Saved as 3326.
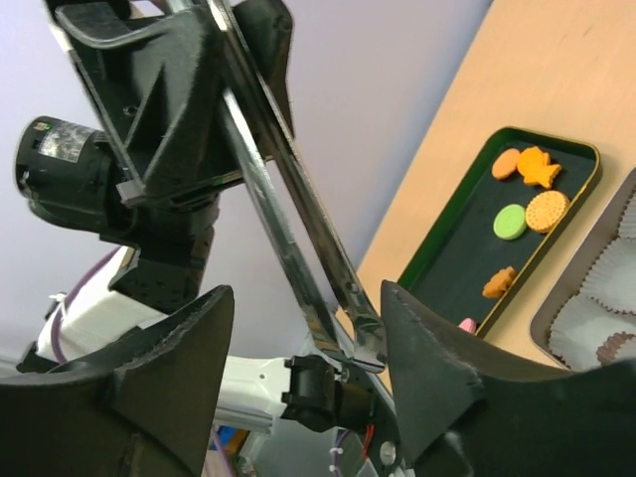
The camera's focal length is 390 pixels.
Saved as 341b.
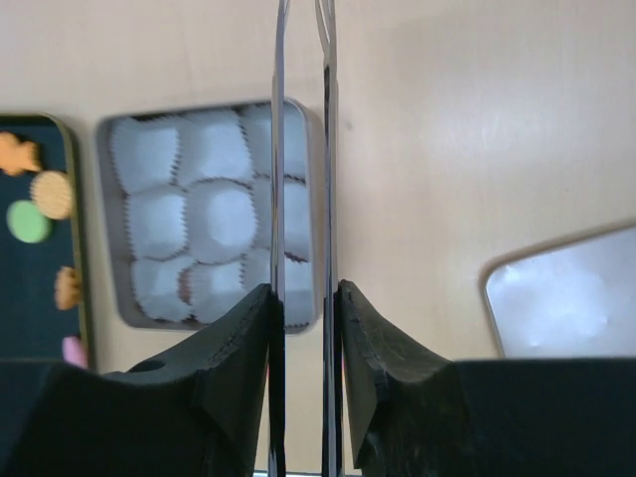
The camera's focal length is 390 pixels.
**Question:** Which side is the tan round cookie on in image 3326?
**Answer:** Right.

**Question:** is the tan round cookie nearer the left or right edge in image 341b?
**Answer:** Left.

